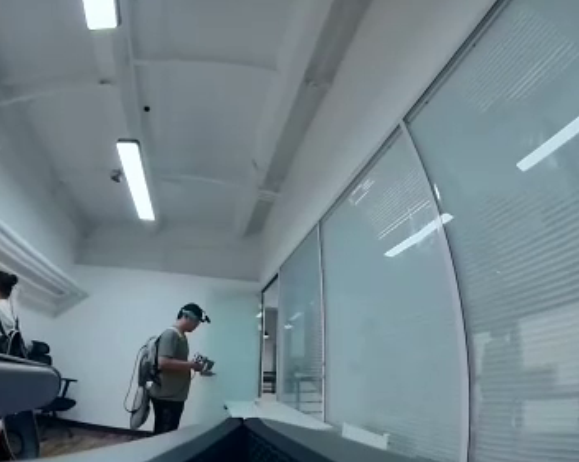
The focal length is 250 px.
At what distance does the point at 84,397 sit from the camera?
205.4 centimetres

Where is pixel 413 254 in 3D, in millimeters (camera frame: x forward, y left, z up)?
(1141, -582, -87)

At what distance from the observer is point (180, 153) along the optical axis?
2779 millimetres

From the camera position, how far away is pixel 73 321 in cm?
249.1

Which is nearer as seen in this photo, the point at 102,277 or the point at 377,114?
the point at 377,114

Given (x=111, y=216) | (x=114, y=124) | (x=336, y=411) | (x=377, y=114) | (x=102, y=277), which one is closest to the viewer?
(x=336, y=411)

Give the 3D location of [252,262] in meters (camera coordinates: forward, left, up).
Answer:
(3.972, 0.590, -0.490)

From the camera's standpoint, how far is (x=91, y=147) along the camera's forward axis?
2320 millimetres

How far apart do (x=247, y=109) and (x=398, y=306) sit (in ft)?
7.438

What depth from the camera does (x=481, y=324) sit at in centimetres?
74.2

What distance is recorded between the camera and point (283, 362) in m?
2.306

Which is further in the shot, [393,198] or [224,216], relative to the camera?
[224,216]

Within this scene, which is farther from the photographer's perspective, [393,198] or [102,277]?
[102,277]

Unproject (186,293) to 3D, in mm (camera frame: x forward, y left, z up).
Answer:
(3307, 1479, -860)

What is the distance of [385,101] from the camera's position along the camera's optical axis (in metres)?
1.544

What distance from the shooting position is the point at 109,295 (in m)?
2.871

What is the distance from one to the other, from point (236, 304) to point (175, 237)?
4.741ft

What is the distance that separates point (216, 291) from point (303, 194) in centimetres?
193.7

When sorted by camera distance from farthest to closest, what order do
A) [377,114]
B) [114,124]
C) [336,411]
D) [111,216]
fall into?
[111,216]
[114,124]
[377,114]
[336,411]

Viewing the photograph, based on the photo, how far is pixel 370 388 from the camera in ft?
3.705

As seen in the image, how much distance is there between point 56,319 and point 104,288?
846 mm

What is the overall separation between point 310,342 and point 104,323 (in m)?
2.821

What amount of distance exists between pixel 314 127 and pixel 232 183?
3.870ft
